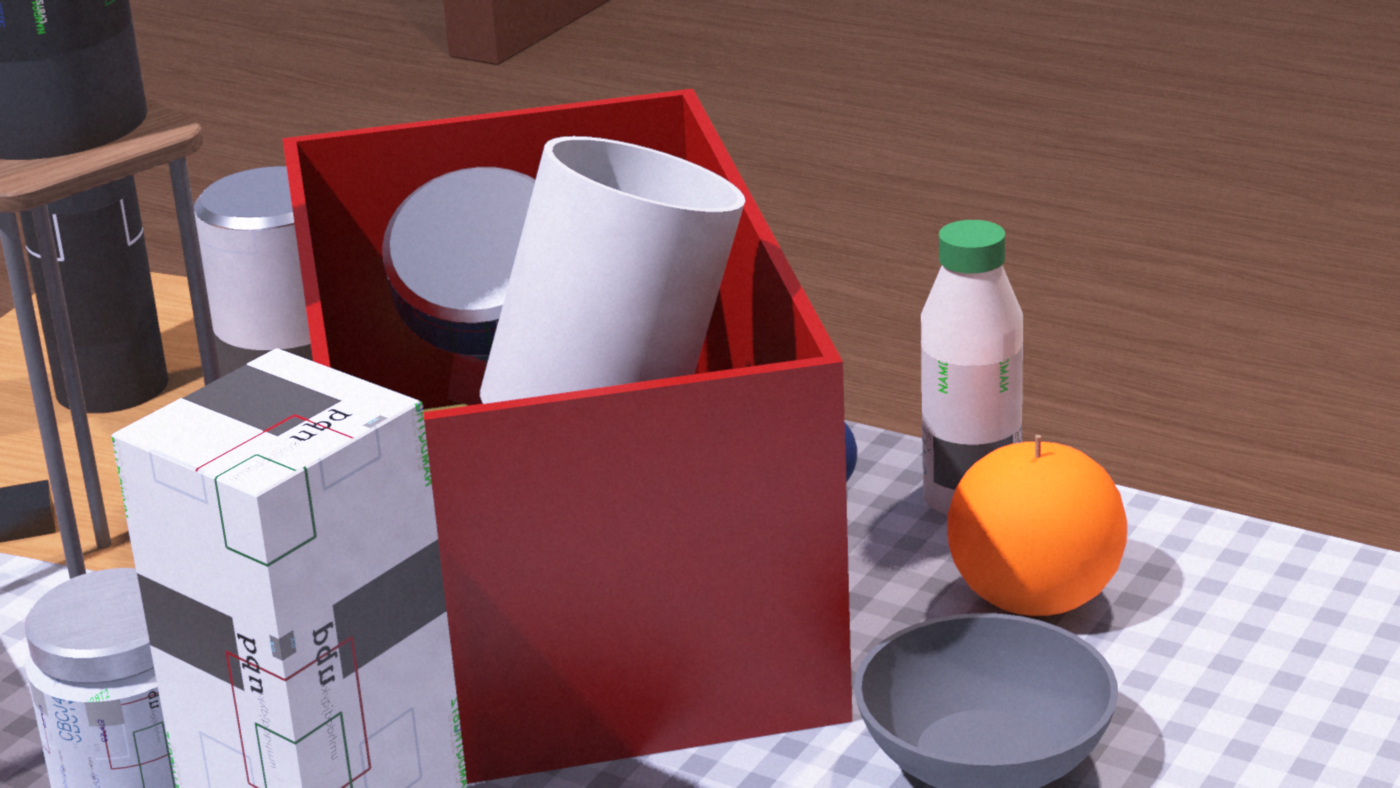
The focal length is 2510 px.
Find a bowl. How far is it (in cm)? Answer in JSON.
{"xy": [986, 700], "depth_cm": 104.5}
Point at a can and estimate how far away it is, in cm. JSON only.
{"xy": [456, 255], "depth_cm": 110.8}
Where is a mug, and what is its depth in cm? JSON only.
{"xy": [611, 271], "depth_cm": 97.8}
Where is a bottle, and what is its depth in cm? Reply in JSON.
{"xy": [969, 359], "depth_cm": 114.5}
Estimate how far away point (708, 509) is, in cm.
98.5
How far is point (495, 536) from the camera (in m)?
0.971
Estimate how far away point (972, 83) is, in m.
3.420
